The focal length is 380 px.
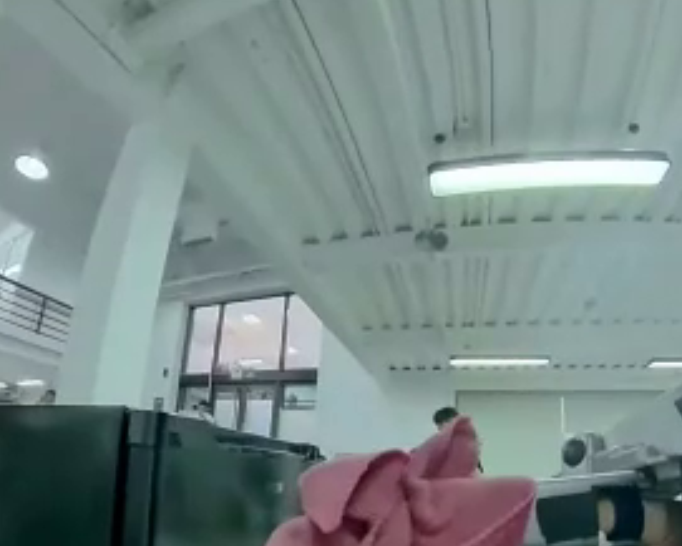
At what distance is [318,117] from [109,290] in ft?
4.600

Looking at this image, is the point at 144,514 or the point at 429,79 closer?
the point at 144,514

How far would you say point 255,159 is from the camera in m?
2.350

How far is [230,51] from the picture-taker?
1.738 m

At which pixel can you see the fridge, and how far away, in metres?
(69, 522), 0.228 metres

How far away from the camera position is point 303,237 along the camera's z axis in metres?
3.066

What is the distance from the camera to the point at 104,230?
4.631 ft

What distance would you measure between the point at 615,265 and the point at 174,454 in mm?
3669

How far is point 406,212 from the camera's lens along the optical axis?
9.013ft

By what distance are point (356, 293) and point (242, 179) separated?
189.3 centimetres

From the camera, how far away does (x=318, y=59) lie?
178.9cm

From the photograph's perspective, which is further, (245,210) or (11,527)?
(245,210)

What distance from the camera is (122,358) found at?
118.3cm

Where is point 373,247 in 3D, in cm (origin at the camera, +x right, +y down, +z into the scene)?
(24.4, -19.1, 294.9)

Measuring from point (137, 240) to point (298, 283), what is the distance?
190.5 cm

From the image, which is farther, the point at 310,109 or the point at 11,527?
the point at 310,109

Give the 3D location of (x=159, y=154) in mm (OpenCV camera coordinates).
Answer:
(-746, -538, 1573)

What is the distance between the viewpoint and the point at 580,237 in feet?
8.373

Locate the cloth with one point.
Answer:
(406,522)
